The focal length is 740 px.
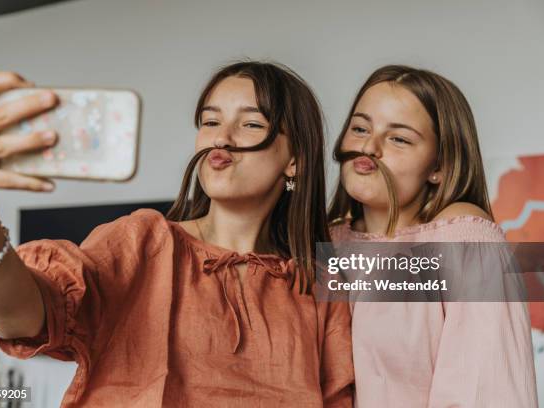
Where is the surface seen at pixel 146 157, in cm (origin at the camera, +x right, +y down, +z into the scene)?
(-49, -18, 287)

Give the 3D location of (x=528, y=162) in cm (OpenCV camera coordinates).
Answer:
(77, -12, 223)

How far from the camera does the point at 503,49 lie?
2.29 m

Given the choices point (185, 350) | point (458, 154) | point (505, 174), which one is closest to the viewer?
point (185, 350)

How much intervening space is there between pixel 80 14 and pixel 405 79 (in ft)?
7.59

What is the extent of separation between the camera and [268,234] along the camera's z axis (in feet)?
3.88

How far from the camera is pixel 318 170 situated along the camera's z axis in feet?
3.94

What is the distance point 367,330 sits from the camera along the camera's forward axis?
1.10 metres

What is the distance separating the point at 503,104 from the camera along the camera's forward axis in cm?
227

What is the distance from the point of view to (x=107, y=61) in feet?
10.1

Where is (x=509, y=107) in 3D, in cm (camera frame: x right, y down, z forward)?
(72, -29, 227)

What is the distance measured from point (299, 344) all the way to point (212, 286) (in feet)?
0.49

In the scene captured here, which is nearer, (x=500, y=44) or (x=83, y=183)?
(x=500, y=44)

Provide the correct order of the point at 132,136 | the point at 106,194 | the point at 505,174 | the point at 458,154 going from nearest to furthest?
the point at 132,136, the point at 458,154, the point at 505,174, the point at 106,194

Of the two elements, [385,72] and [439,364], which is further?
[385,72]

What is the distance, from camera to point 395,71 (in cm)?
120

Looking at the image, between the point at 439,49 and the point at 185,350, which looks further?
the point at 439,49

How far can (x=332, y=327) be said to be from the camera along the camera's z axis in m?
1.12

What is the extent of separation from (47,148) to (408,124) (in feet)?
2.16

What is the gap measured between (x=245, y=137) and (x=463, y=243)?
35 cm

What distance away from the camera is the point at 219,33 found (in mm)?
2824

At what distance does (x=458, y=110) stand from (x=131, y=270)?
588 mm

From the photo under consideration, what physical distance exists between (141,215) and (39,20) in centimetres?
257
